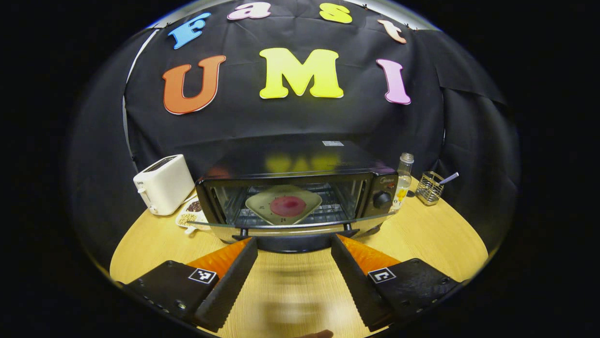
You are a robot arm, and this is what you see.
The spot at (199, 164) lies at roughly 21 inches from the camera.
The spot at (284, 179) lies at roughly 8 inches from the camera.
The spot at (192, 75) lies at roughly 16 inches from the camera.
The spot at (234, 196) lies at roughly 12 inches from the camera.
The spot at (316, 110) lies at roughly 22 inches from the camera.
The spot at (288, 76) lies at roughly 19 inches from the camera.
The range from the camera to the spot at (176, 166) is 15 inches.
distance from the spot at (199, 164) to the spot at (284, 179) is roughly 20 inches
